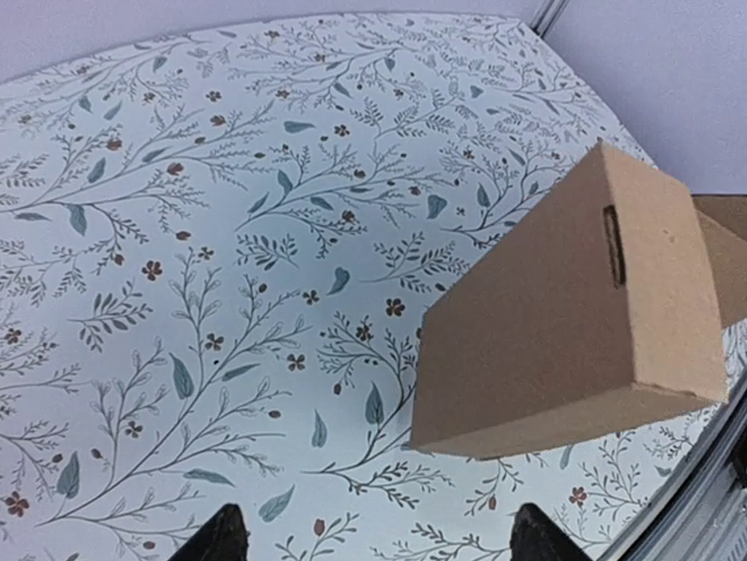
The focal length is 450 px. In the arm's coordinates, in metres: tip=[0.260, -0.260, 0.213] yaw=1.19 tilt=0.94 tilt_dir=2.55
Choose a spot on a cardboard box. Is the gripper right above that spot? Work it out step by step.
Cardboard box: at (580, 335)
Where the gripper would land: (291, 515)
Error right in the picture ≈ 0.072 m
Error up in the picture ≈ 0.058 m
Picture right, in the arm's axes = (cos(yaw), sin(yaw)) = (cos(1.19), sin(1.19)) = (0.372, 0.928)
Picture up, in the arm's axes = (-sin(yaw), cos(yaw)) = (-0.928, 0.372)
Move = error right * picture right + error up * picture up = 0.072 * (0.372, 0.928) + 0.058 * (-0.928, 0.372) = (-0.027, 0.088) m
Target = tip + move = (0.260, -0.260) + (-0.027, 0.088) = (0.233, -0.172) m
Length of the move = sqrt((-0.027)^2 + 0.088^2) = 0.092 m
Lined up (within 0.02 m)? 0.092 >= 0.02, so no
